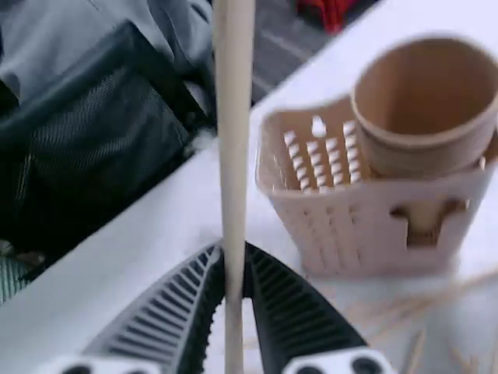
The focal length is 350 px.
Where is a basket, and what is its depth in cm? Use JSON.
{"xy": [343, 213], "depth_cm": 24.7}
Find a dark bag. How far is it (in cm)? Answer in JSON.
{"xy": [87, 146], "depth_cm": 63.8}
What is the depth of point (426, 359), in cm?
28.7
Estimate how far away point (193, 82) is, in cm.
84.9
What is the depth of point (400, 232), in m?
0.268
